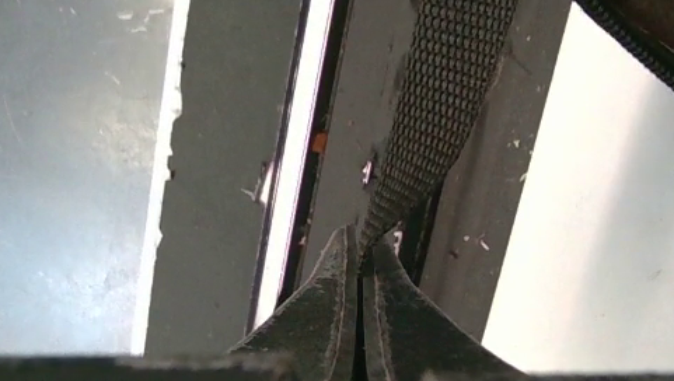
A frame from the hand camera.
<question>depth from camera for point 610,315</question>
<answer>About 20 centimeters from the camera.</answer>
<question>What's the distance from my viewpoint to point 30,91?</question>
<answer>Estimated at 33 centimeters.</answer>
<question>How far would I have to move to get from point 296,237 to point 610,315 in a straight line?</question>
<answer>It's about 13 centimeters.</answer>
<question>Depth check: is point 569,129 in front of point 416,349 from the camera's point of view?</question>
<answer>nope</answer>
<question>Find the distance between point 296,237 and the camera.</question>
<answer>The camera is 26 centimeters from point 296,237.</answer>
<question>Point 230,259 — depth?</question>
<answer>I'd estimate 28 centimeters.</answer>
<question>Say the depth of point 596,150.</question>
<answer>I'd estimate 20 centimeters.</answer>
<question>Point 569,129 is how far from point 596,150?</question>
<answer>Best guess: 1 centimeter.</answer>
